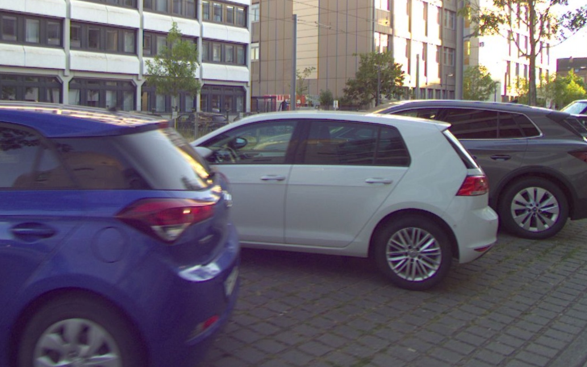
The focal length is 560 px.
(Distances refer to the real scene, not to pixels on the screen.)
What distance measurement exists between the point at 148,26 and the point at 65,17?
22.0ft

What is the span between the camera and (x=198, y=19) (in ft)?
139

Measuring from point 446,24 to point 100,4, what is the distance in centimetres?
5018

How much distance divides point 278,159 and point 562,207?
3.99 m

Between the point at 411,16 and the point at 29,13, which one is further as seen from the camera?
the point at 411,16

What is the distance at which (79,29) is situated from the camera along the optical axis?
112 ft

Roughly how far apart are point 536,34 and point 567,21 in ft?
2.05

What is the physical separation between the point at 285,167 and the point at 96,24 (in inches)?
1335

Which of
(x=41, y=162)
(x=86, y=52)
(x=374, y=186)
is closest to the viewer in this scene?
(x=41, y=162)

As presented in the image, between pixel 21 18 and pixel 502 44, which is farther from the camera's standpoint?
pixel 502 44

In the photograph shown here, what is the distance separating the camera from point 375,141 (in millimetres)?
5201

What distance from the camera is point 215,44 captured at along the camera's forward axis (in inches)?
1756

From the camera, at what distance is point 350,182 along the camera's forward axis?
5155 millimetres

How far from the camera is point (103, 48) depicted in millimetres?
35630

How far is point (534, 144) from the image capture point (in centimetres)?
746

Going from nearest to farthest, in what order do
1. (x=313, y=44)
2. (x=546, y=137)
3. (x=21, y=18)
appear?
(x=546, y=137) < (x=21, y=18) < (x=313, y=44)

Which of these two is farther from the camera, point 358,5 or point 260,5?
point 260,5

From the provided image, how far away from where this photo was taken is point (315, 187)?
5.18 m

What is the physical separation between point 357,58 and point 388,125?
2215 inches

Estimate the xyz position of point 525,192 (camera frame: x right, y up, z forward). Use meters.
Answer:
(3.00, -0.07, 8.21)

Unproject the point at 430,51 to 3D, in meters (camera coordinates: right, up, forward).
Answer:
(15.93, 15.12, 69.56)

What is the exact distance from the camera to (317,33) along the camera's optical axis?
62.4 meters

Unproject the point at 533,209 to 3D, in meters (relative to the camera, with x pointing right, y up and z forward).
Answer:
(2.85, -0.26, 7.57)
